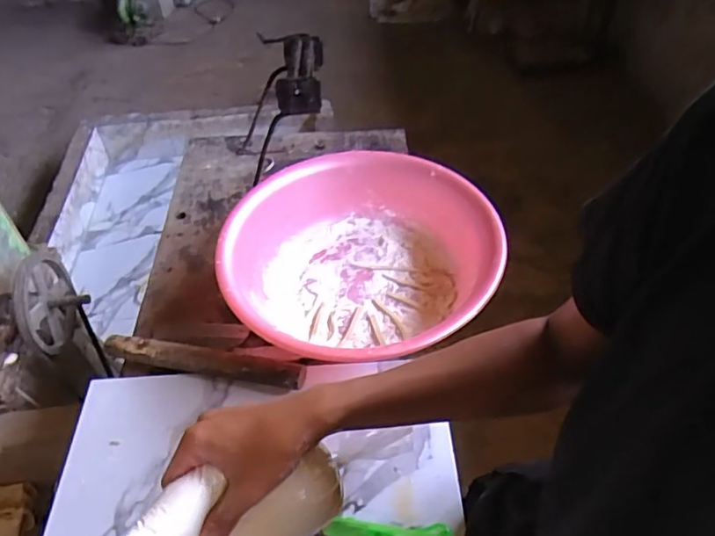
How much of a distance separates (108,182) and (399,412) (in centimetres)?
240.9

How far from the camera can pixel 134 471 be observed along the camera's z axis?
2.308ft

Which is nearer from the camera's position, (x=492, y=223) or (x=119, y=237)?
(x=492, y=223)

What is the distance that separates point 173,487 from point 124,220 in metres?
2.143

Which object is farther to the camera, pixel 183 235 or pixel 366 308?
pixel 183 235

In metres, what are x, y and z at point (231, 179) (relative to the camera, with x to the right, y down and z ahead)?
(-0.260, -0.183, 1.139)

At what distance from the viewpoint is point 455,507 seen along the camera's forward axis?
644 millimetres

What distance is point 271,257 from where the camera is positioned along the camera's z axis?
0.938 meters

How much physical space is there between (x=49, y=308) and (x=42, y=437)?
247 mm

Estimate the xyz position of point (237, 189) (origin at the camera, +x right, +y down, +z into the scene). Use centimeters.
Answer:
(-24.5, -16.0, 111.9)

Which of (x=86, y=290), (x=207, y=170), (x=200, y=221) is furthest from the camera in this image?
(x=86, y=290)

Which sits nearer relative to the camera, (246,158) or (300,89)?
(300,89)

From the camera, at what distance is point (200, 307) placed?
89.4 centimetres

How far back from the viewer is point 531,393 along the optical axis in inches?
18.03

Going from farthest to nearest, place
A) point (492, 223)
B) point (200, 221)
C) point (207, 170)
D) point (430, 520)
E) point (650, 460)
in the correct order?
1. point (207, 170)
2. point (200, 221)
3. point (492, 223)
4. point (430, 520)
5. point (650, 460)

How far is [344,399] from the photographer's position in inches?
16.52

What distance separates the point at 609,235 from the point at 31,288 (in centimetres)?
108.5

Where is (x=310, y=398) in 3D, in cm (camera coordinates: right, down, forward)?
(-3.5, 9.9, 41.9)

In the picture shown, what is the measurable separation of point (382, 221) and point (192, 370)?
422 mm

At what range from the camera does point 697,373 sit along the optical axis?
25.1cm

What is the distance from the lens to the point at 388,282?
0.903m

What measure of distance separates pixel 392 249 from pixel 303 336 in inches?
9.19

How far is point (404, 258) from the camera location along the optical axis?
3.082ft
